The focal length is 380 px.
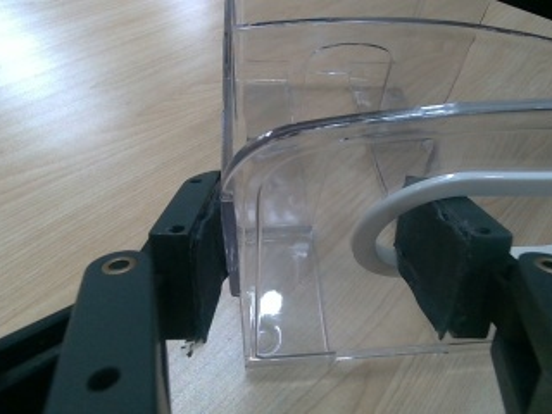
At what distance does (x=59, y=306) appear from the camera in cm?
19.2

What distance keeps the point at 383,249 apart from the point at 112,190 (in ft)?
0.619

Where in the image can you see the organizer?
(406, 69)

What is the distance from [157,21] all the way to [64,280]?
0.292 metres

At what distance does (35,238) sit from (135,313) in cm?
18.8

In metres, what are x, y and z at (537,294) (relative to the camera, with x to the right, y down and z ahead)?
(0.046, 0.015, 0.063)

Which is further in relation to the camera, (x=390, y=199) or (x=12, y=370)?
(x=390, y=199)

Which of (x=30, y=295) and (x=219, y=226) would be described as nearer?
(x=219, y=226)

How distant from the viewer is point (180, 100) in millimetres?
303

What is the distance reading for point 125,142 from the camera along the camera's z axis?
26.9 cm

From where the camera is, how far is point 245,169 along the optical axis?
0.088m

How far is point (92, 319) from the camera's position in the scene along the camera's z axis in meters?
0.063

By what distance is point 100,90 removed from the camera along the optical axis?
1.002ft

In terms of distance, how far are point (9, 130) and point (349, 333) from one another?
268 millimetres

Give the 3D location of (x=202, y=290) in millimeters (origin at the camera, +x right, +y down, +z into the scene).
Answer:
(-17, 19, 86)

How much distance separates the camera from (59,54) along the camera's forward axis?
33.5cm

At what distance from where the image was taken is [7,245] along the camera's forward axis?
0.212 m

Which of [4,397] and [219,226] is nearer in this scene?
[4,397]
